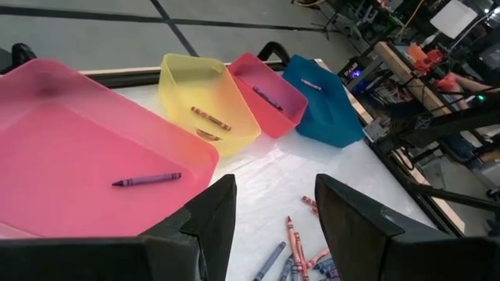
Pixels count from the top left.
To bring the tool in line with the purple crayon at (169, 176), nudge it left.
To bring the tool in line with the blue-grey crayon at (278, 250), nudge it right.
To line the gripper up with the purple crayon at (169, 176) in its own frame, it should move 13.6cm left and 12.2cm down.
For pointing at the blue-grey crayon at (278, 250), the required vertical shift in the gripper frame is down.
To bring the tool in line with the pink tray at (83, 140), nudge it left.
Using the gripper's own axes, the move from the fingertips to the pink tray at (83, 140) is 24.4cm left, 6.1cm down and 23.0cm forward.
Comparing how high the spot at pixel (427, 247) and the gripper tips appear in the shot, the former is lower.
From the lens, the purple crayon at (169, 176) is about 37.9cm away.
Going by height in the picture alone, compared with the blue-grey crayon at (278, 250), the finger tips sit higher.
